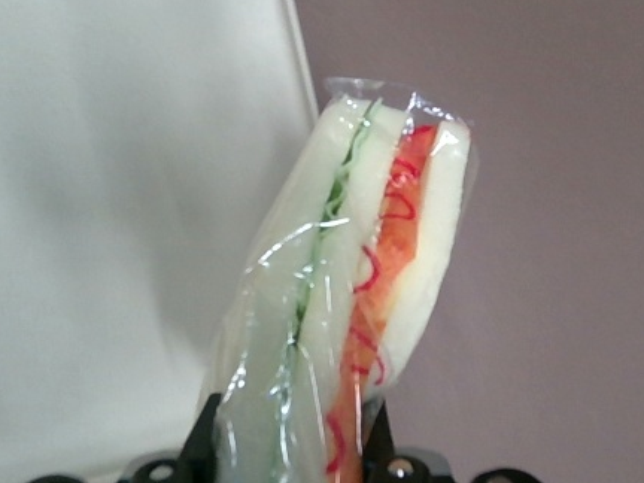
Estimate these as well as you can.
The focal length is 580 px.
**whats closer to the camera the sandwich at 337,340 or pixel 523,26
Format: JSON**
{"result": "sandwich at 337,340"}

**How far away from the viewer does pixel 585,260 sit? Use inches. Format: JSON**
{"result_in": 12.8}

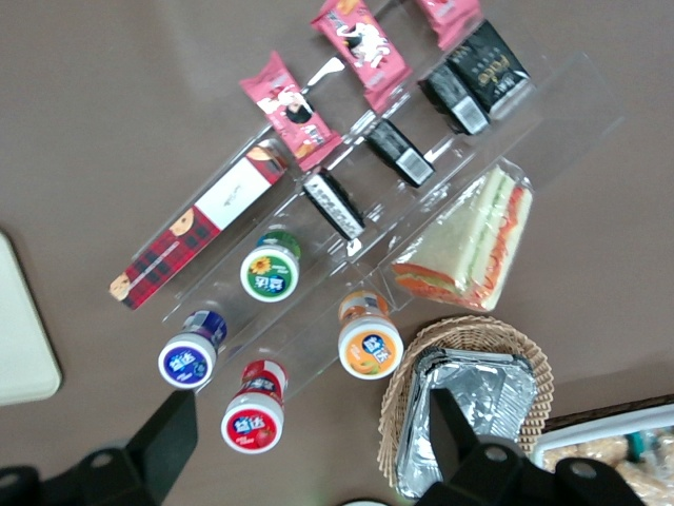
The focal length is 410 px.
**whats closer to the camera the sandwich at 473,245 or pixel 425,370
Format: JSON**
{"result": "sandwich at 473,245"}

**How far away from the viewer does pixel 39,56 sit? Use inches. Format: JSON**
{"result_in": 19.1}

